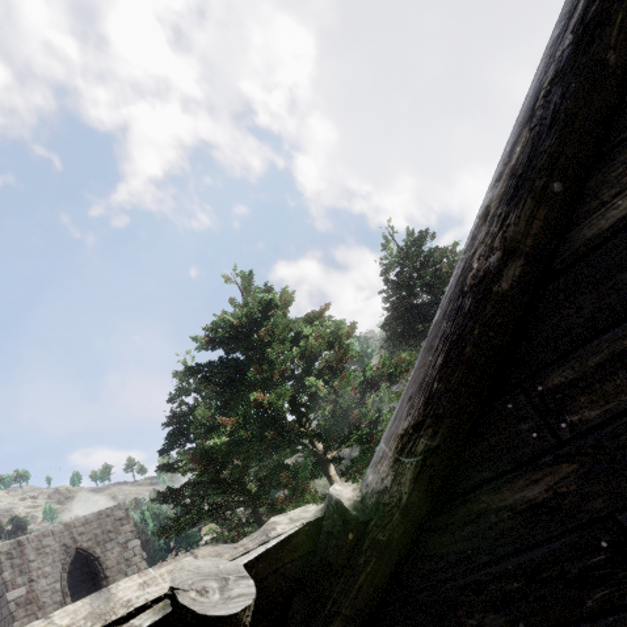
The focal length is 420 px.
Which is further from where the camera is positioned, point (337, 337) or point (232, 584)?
point (337, 337)

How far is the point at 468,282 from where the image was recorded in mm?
1869

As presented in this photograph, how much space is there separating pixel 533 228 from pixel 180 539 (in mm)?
62540

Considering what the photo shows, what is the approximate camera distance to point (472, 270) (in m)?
1.87

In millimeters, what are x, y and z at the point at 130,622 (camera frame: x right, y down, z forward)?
(-570, 969, 1279)

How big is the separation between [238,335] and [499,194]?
800cm

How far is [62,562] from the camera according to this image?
64.8 ft

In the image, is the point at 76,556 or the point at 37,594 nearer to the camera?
the point at 37,594

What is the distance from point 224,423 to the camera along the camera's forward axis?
23.9 feet

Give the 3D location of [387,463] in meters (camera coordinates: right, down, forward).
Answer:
(0.36, 0.73, 1.98)

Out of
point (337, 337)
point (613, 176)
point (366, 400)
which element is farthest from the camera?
point (337, 337)

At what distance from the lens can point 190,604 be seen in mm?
1313

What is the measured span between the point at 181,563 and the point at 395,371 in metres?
7.29

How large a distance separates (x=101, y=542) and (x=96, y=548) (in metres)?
0.39

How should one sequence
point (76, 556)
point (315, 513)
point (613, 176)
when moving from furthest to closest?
point (76, 556), point (315, 513), point (613, 176)

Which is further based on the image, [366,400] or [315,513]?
[366,400]

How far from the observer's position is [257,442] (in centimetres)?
764

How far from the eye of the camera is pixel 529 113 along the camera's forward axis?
1.86 metres

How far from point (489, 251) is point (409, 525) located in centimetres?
134

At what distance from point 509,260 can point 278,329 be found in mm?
7179

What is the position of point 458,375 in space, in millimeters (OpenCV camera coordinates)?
(650, 285, 1846)

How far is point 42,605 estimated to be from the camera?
18.3 meters

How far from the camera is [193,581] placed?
1413 mm
